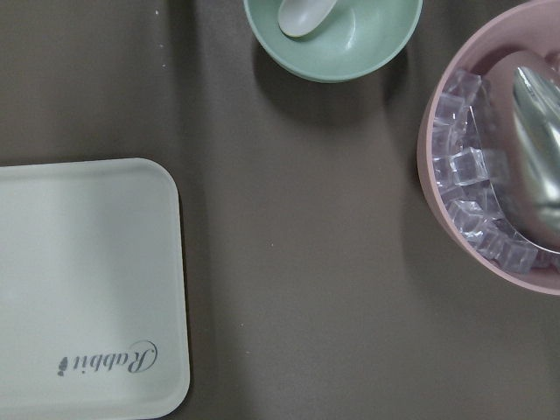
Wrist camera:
[INFO] the spot at (x=57, y=365) distance from viewpoint: 35.3 cm
[INFO] the spot at (x=48, y=197) depth value: 35.3 cm
[INFO] the spot at (x=199, y=371) distance from lens: 35.6 cm
[INFO] depth reading for the spot at (x=132, y=220): 35.4 cm
[INFO] real distance the spot at (x=199, y=371) to the spot at (x=132, y=220): 14.6 cm
[INFO] distance camera to the spot at (x=226, y=35): 35.6 cm
